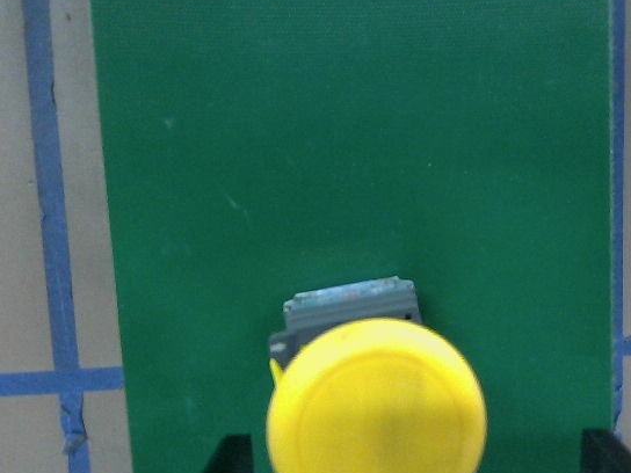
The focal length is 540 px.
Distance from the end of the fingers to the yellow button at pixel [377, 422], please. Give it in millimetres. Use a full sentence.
The yellow button at pixel [377, 422] lies roughly 39 mm from the fingertips.
